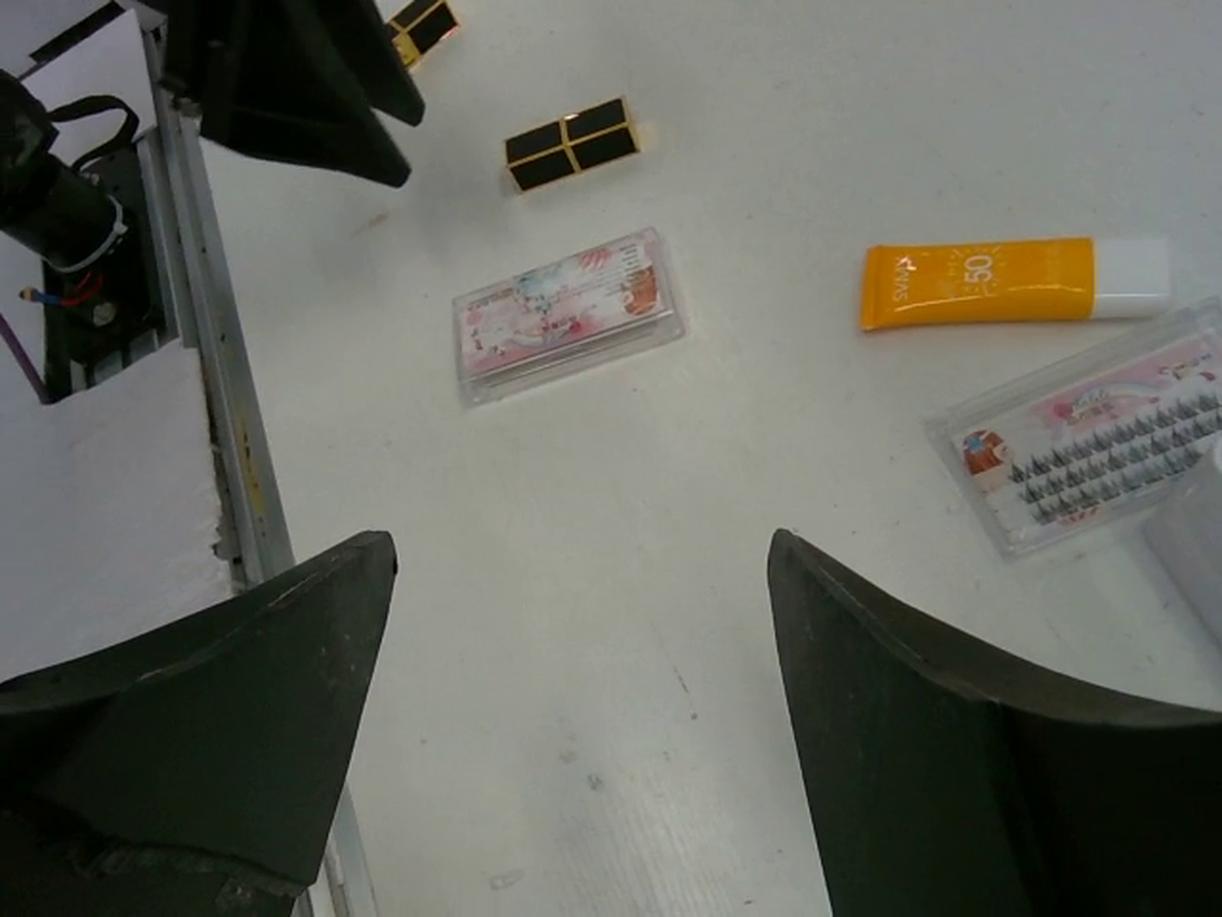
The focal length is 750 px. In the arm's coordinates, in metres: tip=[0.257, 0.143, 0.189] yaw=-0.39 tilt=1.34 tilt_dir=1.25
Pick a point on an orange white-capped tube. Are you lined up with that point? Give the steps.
Orange white-capped tube: pixel (1045, 277)
Going straight down, the gripper lands at: (714, 691)
Gap right in the picture ~ 0.147 m
Gap up in the picture ~ 0.152 m
Picture right, in the arm's axes = (cos(yaw), sin(yaw)) = (cos(-0.39), sin(-0.39)) = (0.925, -0.380)
Picture up, in the arm's axes = (-sin(yaw), cos(yaw)) = (0.380, 0.925)
Move = gap right * picture right + gap up * picture up = 0.147 * (0.925, -0.380) + 0.152 * (0.380, 0.925) = (0.194, 0.085) m
Target = tip + move = (0.257, 0.143) + (0.194, 0.085) = (0.451, 0.228) m
Distance to move = sqrt(0.194**2 + 0.085**2) = 0.212 m
Lined up (within 0.02 m)? 0.212 >= 0.02, so no
